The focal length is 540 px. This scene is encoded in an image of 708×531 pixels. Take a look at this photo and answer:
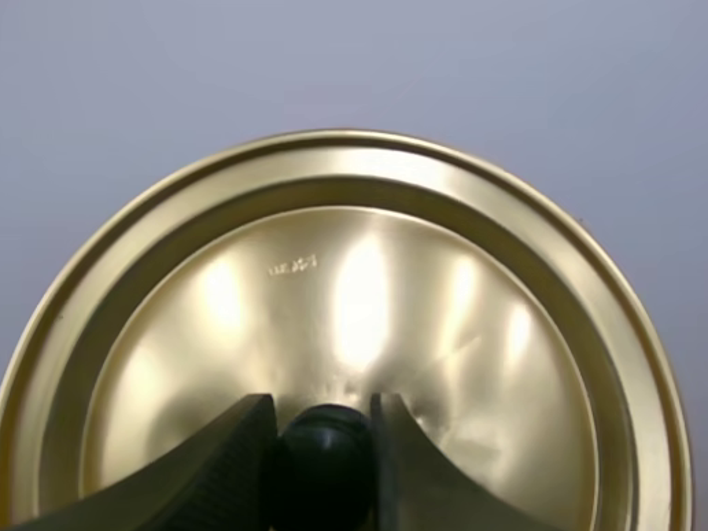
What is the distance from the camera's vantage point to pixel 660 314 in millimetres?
389

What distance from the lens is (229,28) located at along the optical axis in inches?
16.97

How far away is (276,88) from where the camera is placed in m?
0.43

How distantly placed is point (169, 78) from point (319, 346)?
36.6 centimetres

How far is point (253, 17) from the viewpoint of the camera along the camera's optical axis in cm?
42.9

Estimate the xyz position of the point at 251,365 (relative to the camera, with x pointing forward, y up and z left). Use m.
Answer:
(0.147, -0.027, 0.028)

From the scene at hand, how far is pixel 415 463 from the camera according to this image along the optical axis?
84 millimetres

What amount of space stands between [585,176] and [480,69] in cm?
11.7

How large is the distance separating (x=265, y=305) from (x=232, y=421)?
0.05 m

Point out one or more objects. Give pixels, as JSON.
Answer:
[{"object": "gold lid", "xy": [346, 283]}]

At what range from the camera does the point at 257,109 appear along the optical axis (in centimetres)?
43.8

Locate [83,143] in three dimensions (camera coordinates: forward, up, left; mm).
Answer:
(448, 100, 221)

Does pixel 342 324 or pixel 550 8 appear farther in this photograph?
pixel 550 8

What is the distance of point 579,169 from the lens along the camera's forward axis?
40.9 cm

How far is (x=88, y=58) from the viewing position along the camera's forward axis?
439 millimetres

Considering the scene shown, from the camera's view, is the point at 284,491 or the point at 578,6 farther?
the point at 578,6

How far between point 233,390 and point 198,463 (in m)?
0.06

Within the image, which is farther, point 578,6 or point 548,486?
point 578,6
